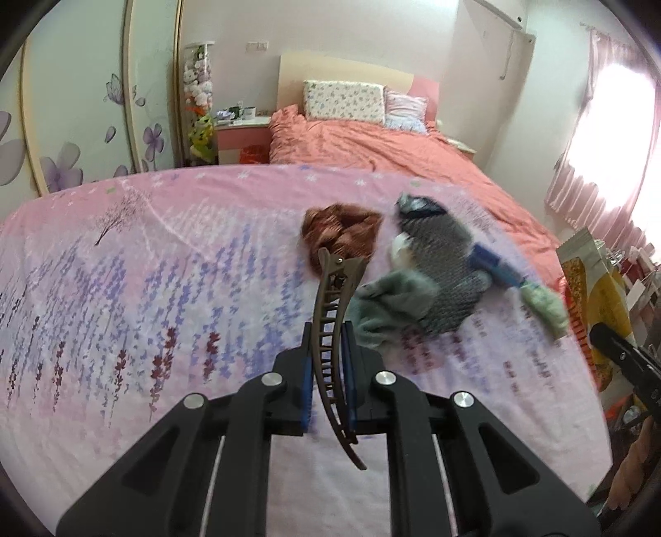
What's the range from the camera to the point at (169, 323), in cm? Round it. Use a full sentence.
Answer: The point at (169, 323) sits 19 cm from the camera.
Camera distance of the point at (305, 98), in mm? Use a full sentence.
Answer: The distance between the lens and the point at (305, 98) is 1615 mm.
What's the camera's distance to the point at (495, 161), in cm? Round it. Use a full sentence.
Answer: The point at (495, 161) has a depth from the camera of 246 cm.
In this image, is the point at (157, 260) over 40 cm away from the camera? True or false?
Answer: False.
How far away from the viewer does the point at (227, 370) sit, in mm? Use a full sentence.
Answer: Along the camera's viewing axis, the point at (227, 370) is 170 mm out.
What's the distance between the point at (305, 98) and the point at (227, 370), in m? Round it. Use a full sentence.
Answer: The direct distance between the point at (305, 98) and the point at (227, 370) works out to 2.00 m.
